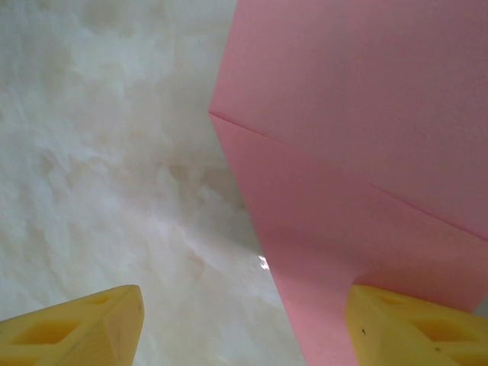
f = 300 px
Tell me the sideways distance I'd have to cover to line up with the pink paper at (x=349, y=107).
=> Right by 1.1 in
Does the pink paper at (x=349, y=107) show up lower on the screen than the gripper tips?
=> No
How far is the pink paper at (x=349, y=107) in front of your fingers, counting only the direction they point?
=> 0.6 in
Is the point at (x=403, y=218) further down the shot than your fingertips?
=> No
